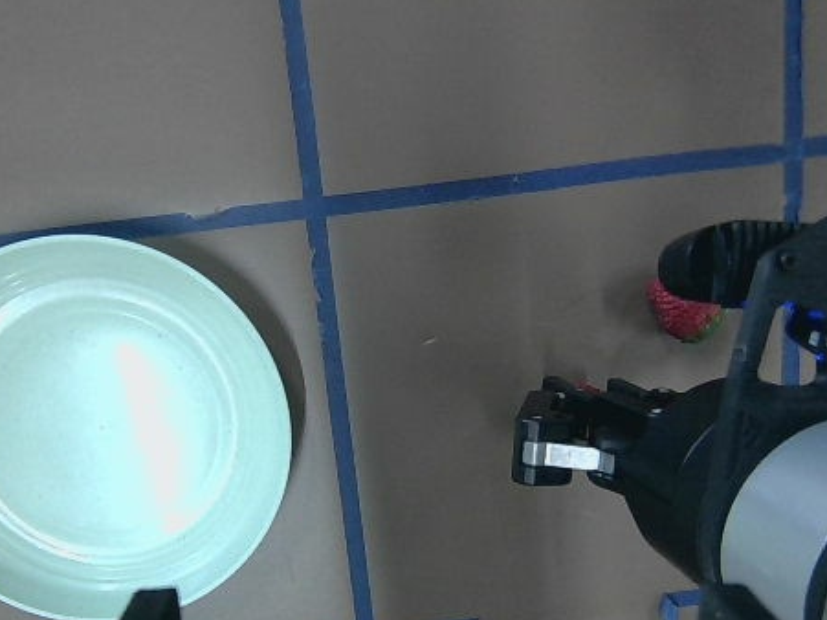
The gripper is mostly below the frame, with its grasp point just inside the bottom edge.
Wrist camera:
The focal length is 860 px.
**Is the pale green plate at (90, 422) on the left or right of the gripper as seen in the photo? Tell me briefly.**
Looks like left.

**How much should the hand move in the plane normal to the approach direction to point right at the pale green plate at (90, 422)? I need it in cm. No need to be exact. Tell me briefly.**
Shift 16 centimetres left and 3 centimetres down.

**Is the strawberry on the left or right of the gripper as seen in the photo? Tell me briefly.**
Looks like right.

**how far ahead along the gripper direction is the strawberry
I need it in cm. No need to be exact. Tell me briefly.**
The strawberry is 27 centimetres ahead.

